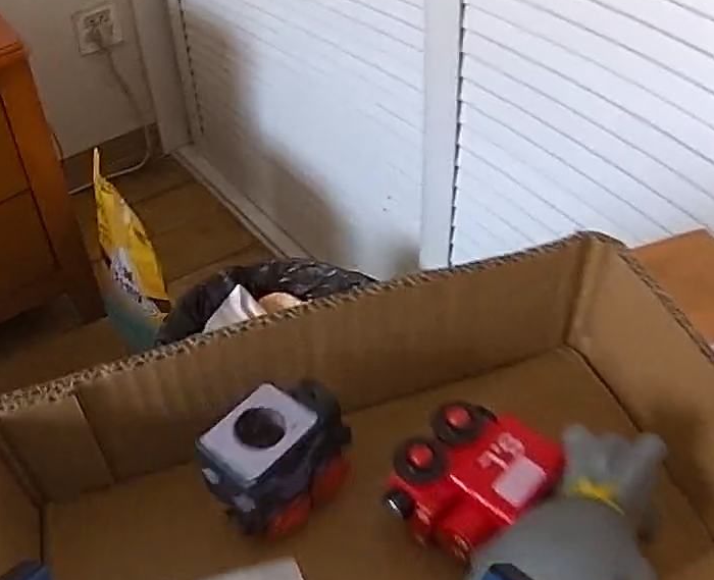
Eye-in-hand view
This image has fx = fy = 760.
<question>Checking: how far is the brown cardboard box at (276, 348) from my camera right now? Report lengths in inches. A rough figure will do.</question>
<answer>11 inches</answer>
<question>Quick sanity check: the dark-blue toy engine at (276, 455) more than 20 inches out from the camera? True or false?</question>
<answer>false</answer>
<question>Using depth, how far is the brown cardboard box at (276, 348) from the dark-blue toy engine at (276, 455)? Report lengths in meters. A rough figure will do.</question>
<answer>0.05 meters</answer>
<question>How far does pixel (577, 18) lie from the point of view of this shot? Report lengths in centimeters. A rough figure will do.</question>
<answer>54 centimeters</answer>
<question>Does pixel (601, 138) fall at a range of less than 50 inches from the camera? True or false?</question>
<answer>true</answer>
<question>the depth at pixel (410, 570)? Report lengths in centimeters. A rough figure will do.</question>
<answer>25 centimeters</answer>
